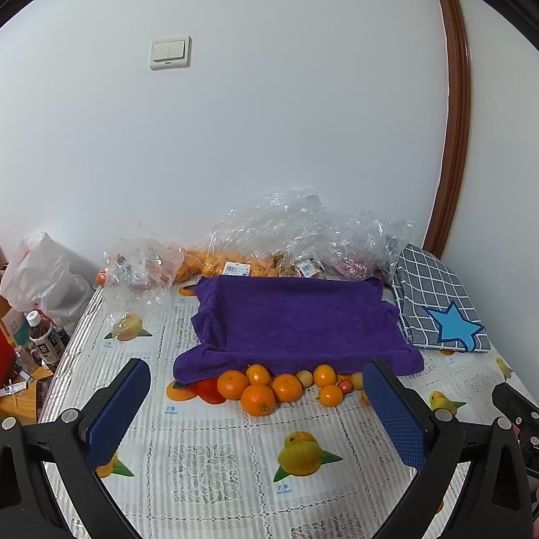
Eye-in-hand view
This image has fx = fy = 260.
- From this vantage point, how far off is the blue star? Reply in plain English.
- About 421 millimetres.
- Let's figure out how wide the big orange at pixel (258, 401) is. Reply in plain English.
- I'd estimate 42 millimetres.
